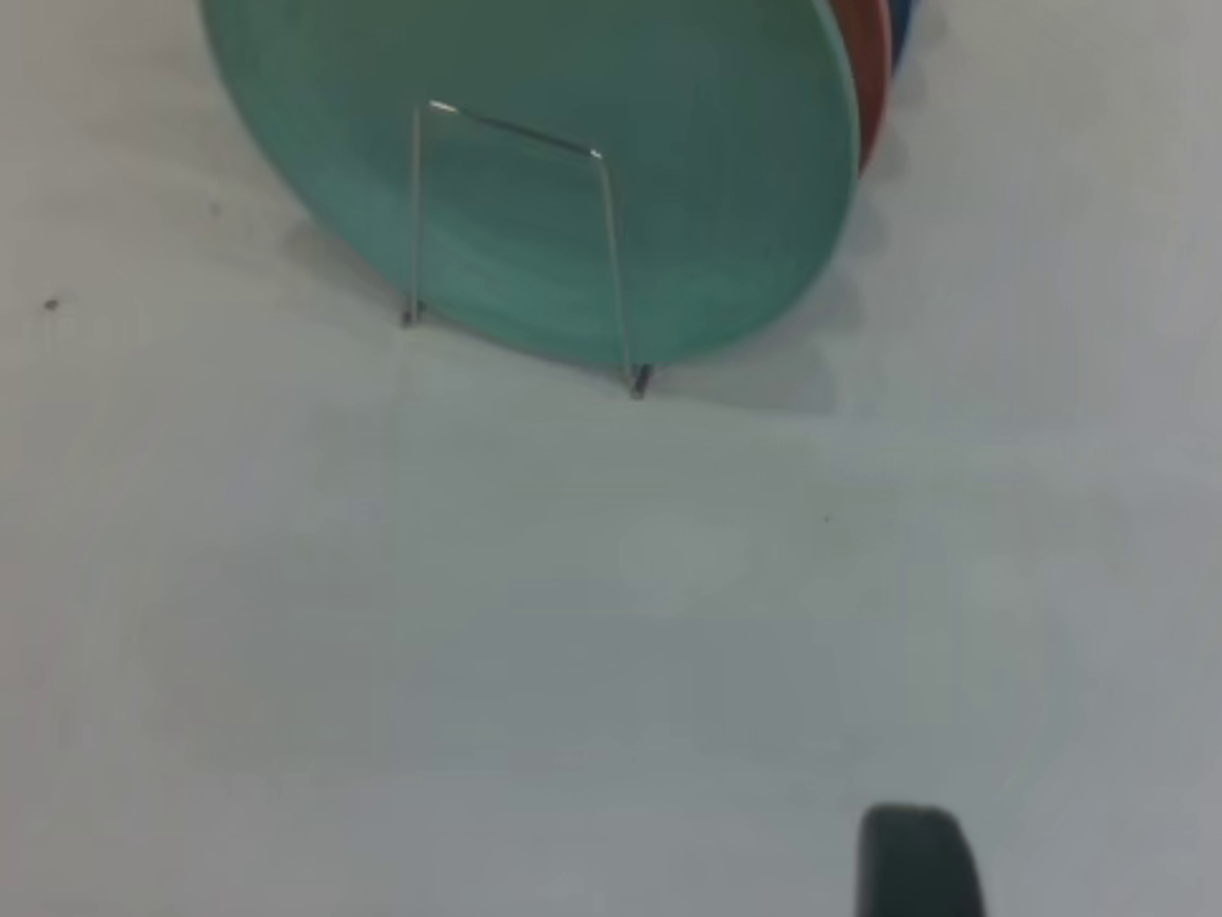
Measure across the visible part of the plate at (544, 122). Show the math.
Actual size ~ 19.7 cm
Edge pixels: (266, 155), (869, 155)
Size in pixels = 869 - 266 = 603 px
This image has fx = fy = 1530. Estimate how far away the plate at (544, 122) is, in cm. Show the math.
Depth = focal length * actual size / size in pixels = 1530 * 19.7 / 603 = 50.0 cm
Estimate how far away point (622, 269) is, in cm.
51.7
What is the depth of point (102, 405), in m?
0.508
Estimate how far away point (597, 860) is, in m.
0.436
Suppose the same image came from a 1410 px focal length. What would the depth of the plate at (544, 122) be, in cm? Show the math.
Depth = focal length * actual size / size in pixels = 1410 * 19.7 / 603 = 46.1 cm
